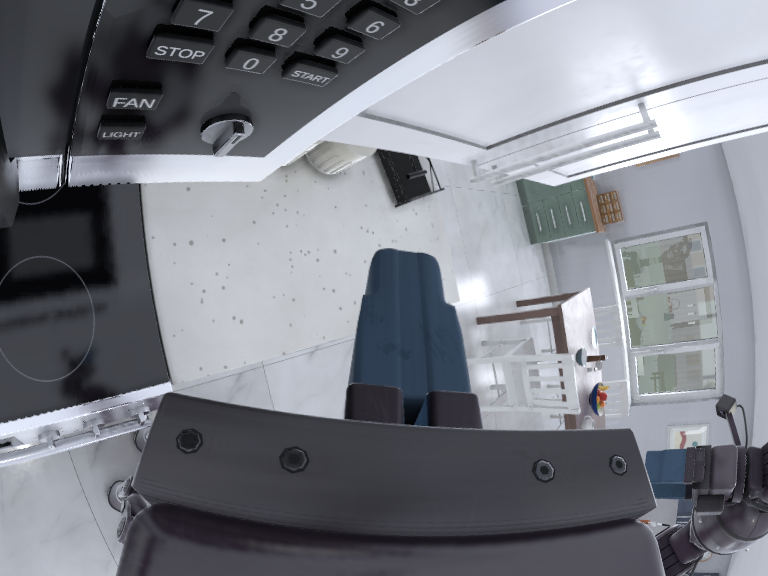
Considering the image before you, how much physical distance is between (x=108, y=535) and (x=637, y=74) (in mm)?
2052

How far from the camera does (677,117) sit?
0.565m

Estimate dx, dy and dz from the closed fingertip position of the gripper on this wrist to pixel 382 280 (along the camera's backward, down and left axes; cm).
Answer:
(2.6, -0.5, 0.4)

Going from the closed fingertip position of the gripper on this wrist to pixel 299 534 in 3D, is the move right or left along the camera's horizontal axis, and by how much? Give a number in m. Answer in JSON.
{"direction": "left", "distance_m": 0.017}

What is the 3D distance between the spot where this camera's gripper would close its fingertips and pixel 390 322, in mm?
38

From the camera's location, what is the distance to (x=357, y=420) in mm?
71

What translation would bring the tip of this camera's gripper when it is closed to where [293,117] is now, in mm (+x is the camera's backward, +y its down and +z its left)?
(-109, -114, 63)

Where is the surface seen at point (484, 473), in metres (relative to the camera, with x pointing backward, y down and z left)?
(-0.061, 0.031, -0.017)

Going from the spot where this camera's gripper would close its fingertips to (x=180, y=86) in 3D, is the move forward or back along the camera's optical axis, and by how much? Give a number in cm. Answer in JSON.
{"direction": "forward", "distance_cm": 3.5}

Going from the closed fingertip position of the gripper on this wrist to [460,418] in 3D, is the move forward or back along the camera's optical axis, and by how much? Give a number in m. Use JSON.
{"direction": "back", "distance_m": 0.056}

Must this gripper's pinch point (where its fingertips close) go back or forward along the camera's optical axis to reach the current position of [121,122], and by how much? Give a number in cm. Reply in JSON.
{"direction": "forward", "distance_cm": 4.4}

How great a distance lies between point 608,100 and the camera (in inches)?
18.90

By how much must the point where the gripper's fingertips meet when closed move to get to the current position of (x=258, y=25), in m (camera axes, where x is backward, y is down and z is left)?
(-0.004, -0.111, 0.056)

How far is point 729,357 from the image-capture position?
10.082 feet

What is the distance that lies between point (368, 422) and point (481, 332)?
3.265 metres

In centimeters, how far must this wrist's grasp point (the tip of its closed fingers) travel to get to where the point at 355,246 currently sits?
96.5

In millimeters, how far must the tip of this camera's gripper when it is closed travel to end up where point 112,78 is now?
165

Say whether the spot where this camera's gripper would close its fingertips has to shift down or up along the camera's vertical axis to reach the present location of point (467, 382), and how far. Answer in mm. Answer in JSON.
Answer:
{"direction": "down", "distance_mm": 18}

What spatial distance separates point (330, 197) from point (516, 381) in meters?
2.091

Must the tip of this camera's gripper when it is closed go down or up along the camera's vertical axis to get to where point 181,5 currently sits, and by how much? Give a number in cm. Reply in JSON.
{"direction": "up", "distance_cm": 10.6}
